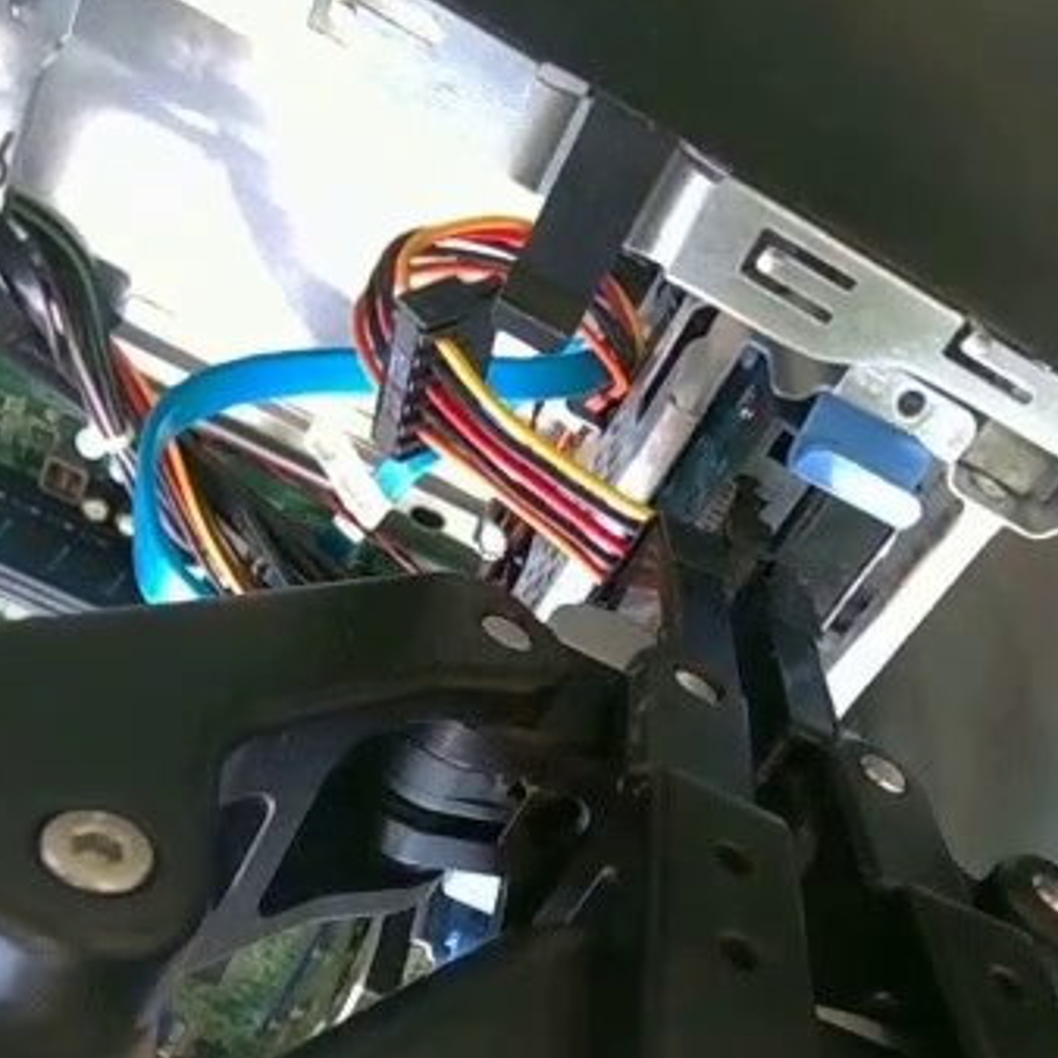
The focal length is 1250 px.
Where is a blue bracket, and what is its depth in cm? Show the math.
Position in the image: (859, 461)
Endpoints: (798, 425), (922, 492)
Span in pixels = sqrt((922 - 798)^2 + (492 - 425)^2) = 141 px
Real span: about 1.7 cm
Depth = focal length * real span / span in pixels = 1250 * 1.7 / 141 = 15.1 cm
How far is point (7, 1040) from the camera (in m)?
0.070
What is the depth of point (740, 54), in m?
0.111
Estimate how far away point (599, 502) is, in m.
0.161
